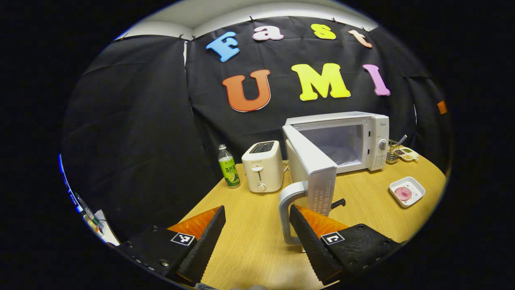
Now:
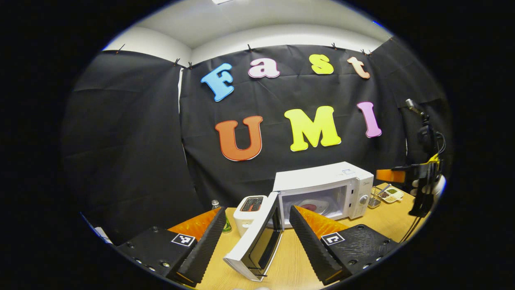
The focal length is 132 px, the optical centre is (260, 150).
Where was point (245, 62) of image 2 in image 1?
[248, 30]
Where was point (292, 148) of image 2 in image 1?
[302, 97]
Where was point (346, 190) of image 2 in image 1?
[362, 131]
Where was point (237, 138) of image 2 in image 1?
[245, 90]
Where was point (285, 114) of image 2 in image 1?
[293, 68]
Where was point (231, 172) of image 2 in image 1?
[239, 123]
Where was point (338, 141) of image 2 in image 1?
[348, 94]
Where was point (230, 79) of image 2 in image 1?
[235, 43]
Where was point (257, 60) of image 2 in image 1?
[261, 27]
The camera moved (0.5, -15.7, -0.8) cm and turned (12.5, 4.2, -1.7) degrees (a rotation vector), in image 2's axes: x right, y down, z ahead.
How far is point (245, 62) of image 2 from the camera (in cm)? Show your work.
Same point in image 1: (248, 30)
Lens distortion: too large to triangulate
Estimated depth ≈ 77.1 cm
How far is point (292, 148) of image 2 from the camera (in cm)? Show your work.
Same point in image 1: (302, 97)
Lens distortion: too large to triangulate
Estimated depth ≈ 77.3 cm
